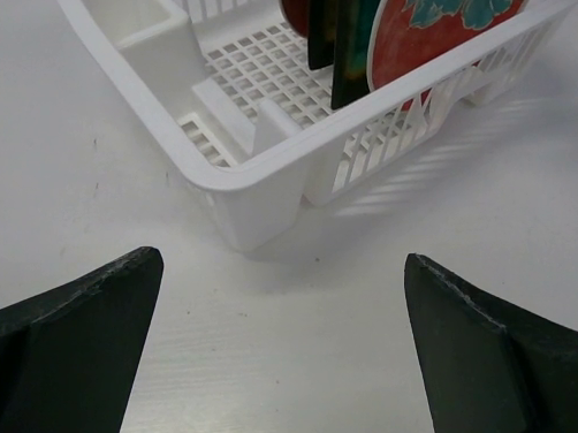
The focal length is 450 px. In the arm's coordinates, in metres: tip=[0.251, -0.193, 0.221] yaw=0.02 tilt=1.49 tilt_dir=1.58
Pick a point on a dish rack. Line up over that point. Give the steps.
Dish rack: pixel (174, 10)
Where the gripper would land: (265, 402)
Error right in the picture ≈ -0.096 m
Error up in the picture ≈ 0.291 m
Picture right, in the arm's axes = (cos(yaw), sin(yaw)) = (cos(0.02), sin(0.02)) = (1.000, 0.020)
Picture up, in the arm's axes = (-sin(yaw), cos(yaw)) = (-0.020, 1.000)
Move = error right * picture right + error up * picture up = -0.096 * (1.000, 0.020) + 0.291 * (-0.020, 1.000) = (-0.102, 0.289) m
Target = tip + move = (0.251, -0.193) + (-0.102, 0.289) = (0.149, 0.096) m
Length of the move = sqrt((-0.102)^2 + 0.289^2) = 0.306 m
Lined up before moving (within 0.02 m)? 0.306 >= 0.02, so no
